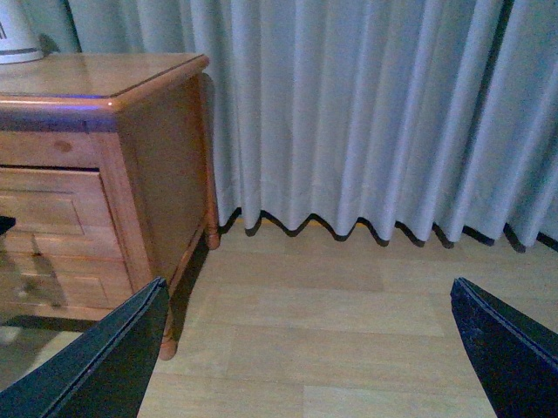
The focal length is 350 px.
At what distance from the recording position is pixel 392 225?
95.4 cm

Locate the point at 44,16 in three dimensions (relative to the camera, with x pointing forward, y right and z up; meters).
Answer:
(0.767, -0.522, 0.440)

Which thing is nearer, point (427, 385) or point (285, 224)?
point (427, 385)

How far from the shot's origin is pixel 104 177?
0.46 metres

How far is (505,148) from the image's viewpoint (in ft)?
2.82

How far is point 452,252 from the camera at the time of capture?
1.00 m

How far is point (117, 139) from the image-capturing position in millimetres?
428

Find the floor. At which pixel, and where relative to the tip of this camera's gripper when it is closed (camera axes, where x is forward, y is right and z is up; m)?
[331,349], offset (0.606, 0.099, -0.257)

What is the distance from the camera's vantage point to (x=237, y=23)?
730 millimetres

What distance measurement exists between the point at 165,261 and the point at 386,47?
2.091 feet

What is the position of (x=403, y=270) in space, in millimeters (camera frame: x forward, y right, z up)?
(928, 332, -154)

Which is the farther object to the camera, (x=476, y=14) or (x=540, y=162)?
(x=540, y=162)

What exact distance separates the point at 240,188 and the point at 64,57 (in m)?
0.50

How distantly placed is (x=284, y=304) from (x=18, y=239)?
1.743 ft

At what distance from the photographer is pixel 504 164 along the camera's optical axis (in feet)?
2.87

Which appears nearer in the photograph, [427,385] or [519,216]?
[427,385]

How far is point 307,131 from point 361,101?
0.480ft

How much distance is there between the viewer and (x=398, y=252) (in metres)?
1.00
